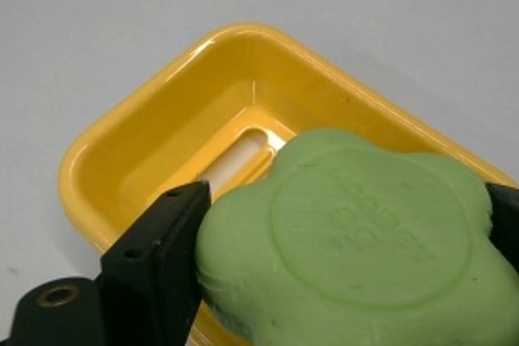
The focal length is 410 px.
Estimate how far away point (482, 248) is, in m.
0.07
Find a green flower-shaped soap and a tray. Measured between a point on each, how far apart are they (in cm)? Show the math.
Green flower-shaped soap: at (355, 275), depth: about 6.7 cm
Tray: at (250, 89), depth: about 16.2 cm
Difference in the image plane: about 6.2 cm
Depth difference = 16.2 - 6.7 = 9.5 cm
Straight-line distance = sqrt(difference in the image plane^2 + depth difference^2) = sqrt(6.2^2 + 9.5^2) = 11.3 cm
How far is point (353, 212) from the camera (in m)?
0.07
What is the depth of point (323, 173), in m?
0.08
